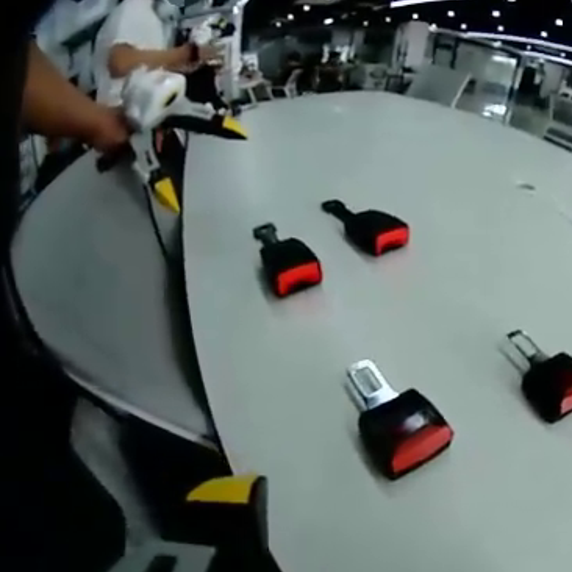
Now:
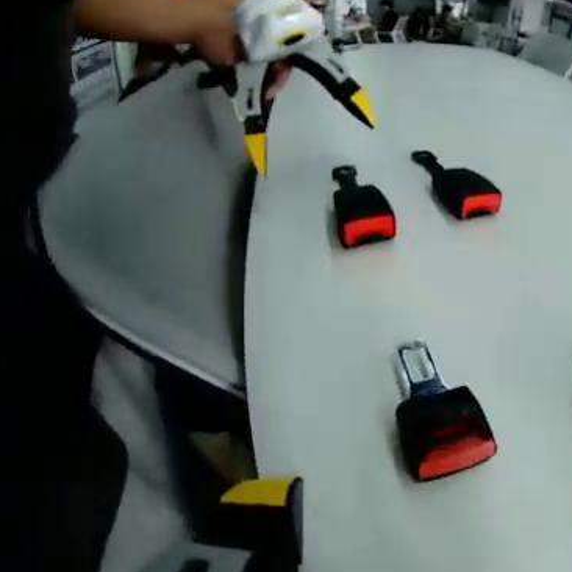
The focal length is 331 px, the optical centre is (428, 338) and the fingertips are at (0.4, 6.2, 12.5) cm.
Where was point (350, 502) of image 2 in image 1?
[337, 510]
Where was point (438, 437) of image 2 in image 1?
[400, 434]
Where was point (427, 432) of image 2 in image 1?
[390, 432]
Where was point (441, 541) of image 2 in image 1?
[428, 525]
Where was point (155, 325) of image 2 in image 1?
[125, 384]
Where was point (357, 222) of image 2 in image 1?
[286, 273]
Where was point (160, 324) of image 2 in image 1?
[128, 382]
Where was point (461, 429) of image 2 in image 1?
[419, 424]
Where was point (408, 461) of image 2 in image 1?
[379, 464]
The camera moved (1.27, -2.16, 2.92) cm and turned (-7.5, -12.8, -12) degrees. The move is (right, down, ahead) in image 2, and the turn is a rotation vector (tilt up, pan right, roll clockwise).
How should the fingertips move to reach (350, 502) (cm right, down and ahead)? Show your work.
Match in image 1: (337, 510)
Lens distortion: large, but it has little effect on this depth
Without the rotation = (337, 510) rotated by (7.5, 12.8, 12) degrees = (389, 440)
Parallax in y = 440 - 502 = -62 px
Pixels from centre = 440 - 338 = 102 px
Depth = (focal length · move down - pixels from centre · move ahead) / parallax = (331 · (-2.16) - 102 · 2.92) / (-62) = (-714.96 - 297.84) / (-62) = -1012.8 / (-62) = 16.3 cm
Right of the camera ≈ -4.3 cm
Down from the camera ≈ 9.1 cm
Offset = (right, down, depth) - fingertips = (-4.3, 9.1, 16.3) - (0.4, 6.2, 12.5) = (-4.7, 2.9, 3.8) cm
Between the fingers? no
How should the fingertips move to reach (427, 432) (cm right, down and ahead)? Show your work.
Match in image 1: (390, 432)
Lens distortion: small
Without the rotation = (390, 432) rotated by (7.5, 12.8, 12) degrees = (450, 384)
Parallax in y = 384 - 432 = -48 px
Pixels from centre = 384 - 338 = 46 px
Depth = (focal length · move down - pixels from centre · move ahead) / parallax = (331 · (-2.16) - 46 · 2.92) / (-48) = (-714.96 - 134.32) / (-48) = -849.28 / (-48) = 17.7 cm
Right of the camera ≈ -0.1 cm
Down from the camera ≈ 5.2 cm
Offset = (right, down, depth) - fingertips = (-0.1, 5.2, 17.7) - (0.4, 6.2, 12.5) = (-0.5, -1.0, 5.2) cm
Between the fingers? no
